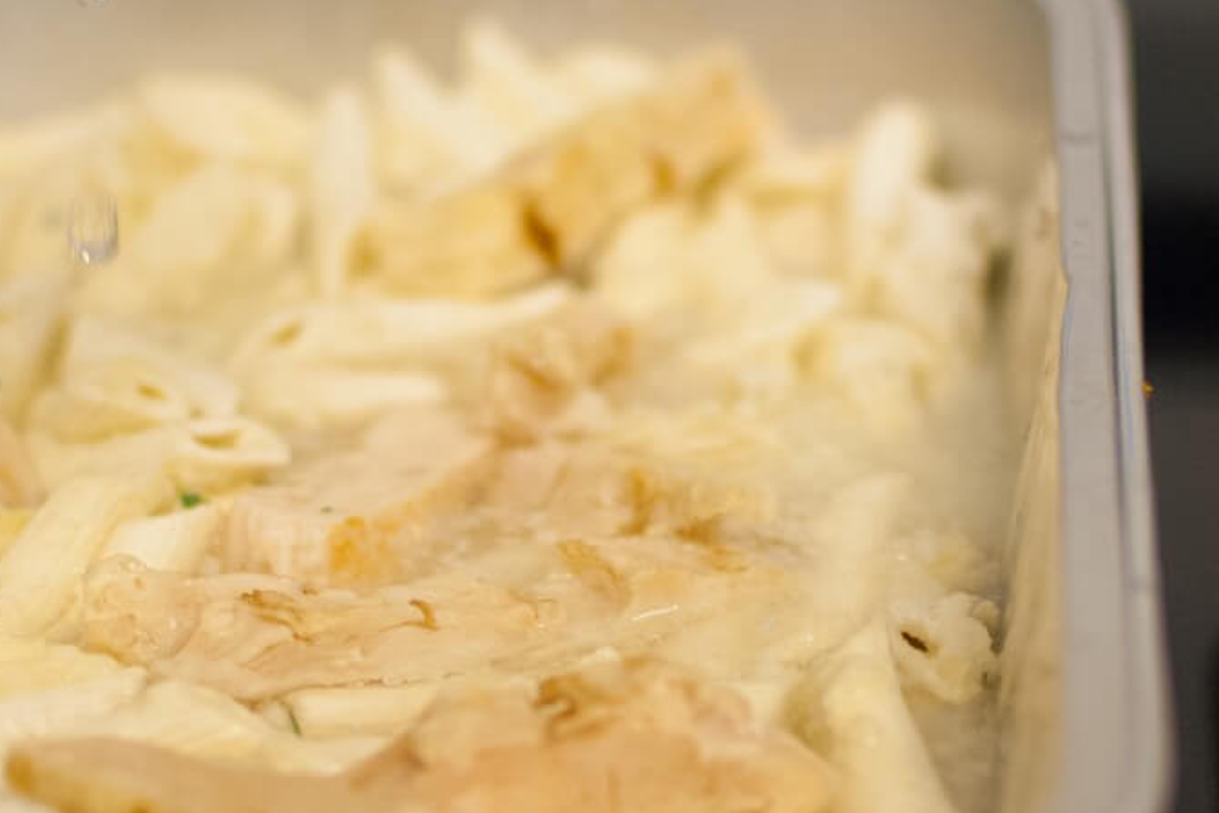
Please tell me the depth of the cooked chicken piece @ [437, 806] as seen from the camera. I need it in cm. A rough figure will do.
It's about 36 cm away.
